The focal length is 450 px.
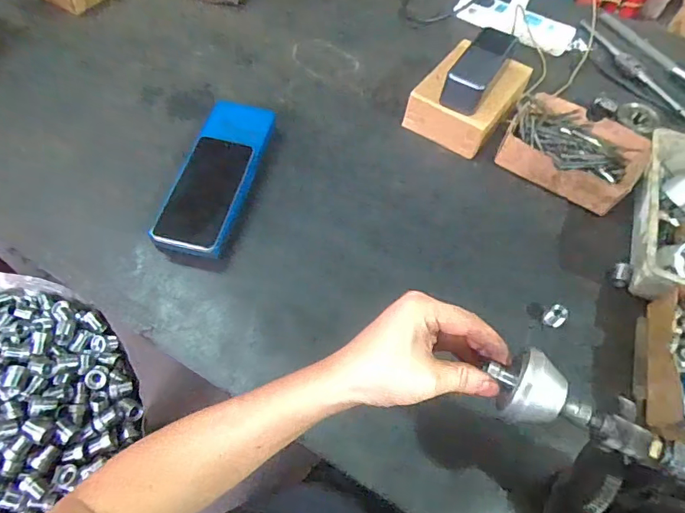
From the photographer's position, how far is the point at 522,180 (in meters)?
0.66

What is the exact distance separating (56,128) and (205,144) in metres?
0.29

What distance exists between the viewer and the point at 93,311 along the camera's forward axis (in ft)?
1.68

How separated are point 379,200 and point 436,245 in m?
0.10

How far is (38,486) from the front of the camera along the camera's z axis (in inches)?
15.45

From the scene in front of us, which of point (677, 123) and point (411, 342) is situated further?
point (677, 123)

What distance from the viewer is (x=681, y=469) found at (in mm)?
301

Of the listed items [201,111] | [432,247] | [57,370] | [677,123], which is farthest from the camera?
[677,123]

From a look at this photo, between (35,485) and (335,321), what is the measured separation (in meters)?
0.33

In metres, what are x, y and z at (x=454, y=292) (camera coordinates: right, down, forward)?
(0.133, 0.043, 0.561)

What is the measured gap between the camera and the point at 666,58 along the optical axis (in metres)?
0.84

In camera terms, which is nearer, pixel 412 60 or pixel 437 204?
pixel 437 204

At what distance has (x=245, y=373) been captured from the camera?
18.33 inches

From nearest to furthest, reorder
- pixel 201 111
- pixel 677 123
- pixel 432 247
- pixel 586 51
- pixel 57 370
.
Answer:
1. pixel 57 370
2. pixel 432 247
3. pixel 201 111
4. pixel 677 123
5. pixel 586 51

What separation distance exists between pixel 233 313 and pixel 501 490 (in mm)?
321

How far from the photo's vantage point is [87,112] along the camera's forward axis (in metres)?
0.68

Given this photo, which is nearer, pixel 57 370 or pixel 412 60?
pixel 57 370

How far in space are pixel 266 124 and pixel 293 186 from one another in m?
0.10

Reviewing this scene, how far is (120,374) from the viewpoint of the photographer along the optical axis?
0.49 m

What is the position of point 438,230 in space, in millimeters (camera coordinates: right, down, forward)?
(124, -34, 608)

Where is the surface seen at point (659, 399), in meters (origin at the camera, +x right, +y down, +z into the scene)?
(0.321, 0.146, 0.495)

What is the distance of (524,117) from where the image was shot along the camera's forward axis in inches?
26.20

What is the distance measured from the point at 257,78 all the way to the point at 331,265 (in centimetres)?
36.7
